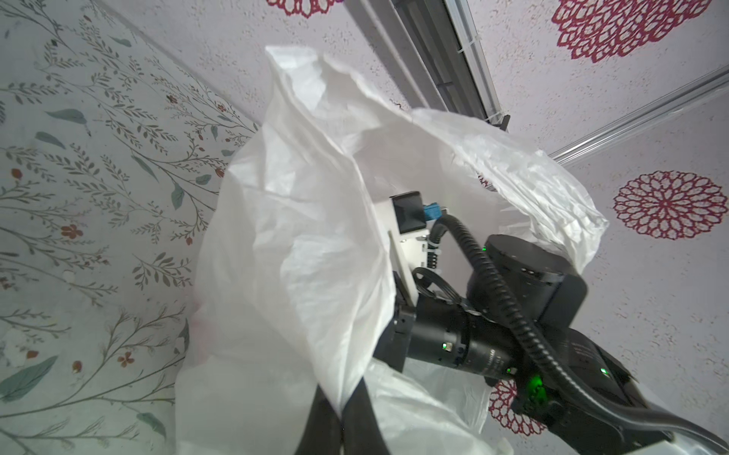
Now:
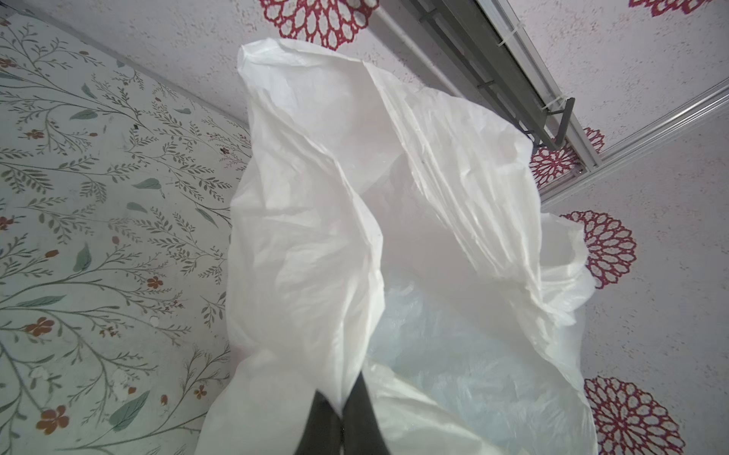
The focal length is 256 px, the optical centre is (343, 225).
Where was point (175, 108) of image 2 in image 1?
[111, 35]
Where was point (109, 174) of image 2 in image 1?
[11, 91]
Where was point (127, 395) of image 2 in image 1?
[24, 360]
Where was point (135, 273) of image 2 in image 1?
[44, 217]
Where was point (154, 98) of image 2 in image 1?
[82, 16]
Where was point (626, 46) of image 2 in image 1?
[550, 80]
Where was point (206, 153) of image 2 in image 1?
[149, 96]
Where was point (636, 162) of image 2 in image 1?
hidden
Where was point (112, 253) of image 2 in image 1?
[11, 189]
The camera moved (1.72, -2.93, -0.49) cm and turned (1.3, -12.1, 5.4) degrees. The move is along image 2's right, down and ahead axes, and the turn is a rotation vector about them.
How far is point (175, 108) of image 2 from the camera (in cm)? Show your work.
Match in image 1: (111, 35)
Lens distortion: small, but non-square pixels can throw off triangulation
Estimated depth ≈ 43.7 cm
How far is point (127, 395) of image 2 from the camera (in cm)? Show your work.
Match in image 1: (24, 360)
Lens distortion: small, but non-square pixels can throw off triangulation
Estimated depth ≈ 24.1 cm
